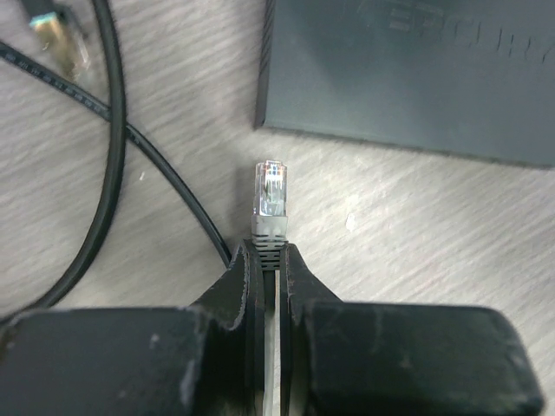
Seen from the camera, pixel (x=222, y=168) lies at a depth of 148 millimetres.
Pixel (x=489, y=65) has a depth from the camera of 145 millimetres.
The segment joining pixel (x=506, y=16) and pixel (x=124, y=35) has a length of 160 millimetres.
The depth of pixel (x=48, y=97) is 130 millimetres.
